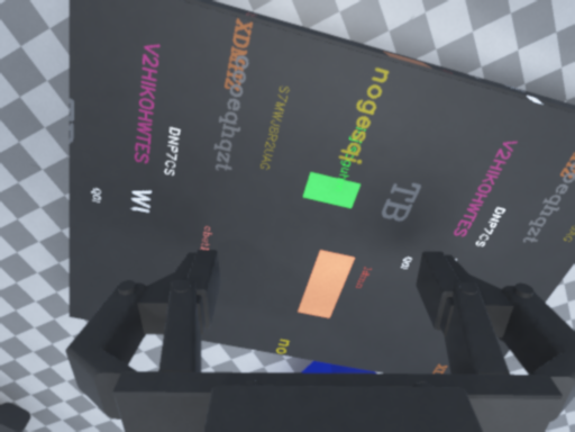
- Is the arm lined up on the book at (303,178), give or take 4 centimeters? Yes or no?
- yes
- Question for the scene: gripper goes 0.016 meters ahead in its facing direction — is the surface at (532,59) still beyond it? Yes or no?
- yes
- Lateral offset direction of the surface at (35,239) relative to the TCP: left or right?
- left
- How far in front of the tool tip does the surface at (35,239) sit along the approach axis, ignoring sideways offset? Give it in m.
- 0.032 meters
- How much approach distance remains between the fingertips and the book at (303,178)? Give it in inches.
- 0.6 inches
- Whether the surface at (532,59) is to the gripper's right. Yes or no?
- yes
